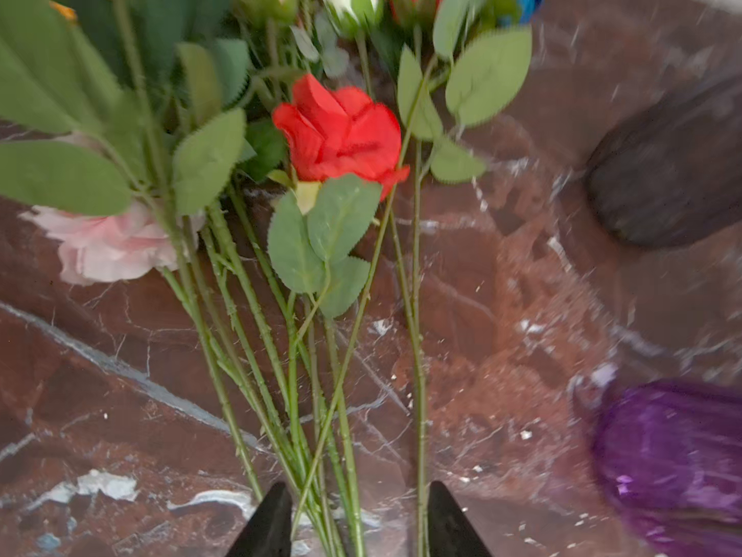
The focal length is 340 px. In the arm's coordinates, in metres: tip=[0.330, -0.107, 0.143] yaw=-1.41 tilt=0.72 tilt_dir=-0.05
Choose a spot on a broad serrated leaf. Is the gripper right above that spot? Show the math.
Broad serrated leaf: pixel (44, 173)
Spot straight below the gripper: (321, 448)
Offset right in the image ≈ -0.116 m
Offset up in the image ≈ 0.107 m
Image right, in the arm's axes = (cos(yaw), sin(yaw)) = (cos(-1.41), sin(-1.41)) = (0.160, -0.987)
Image up, in the arm's axes = (-sin(yaw), cos(yaw)) = (0.987, 0.160)
Move = offset right · image right + offset up · image up = -0.116 · (0.160, -0.987) + 0.107 · (0.987, 0.160) = (0.087, 0.132) m
New position = tip + move = (0.330, -0.107) + (0.087, 0.132) = (0.417, 0.025) m
Length of the move = √(0.087² + 0.132²) = 0.158 m
Lined up (within 0.02 m)? 0.158 ≥ 0.02, so no
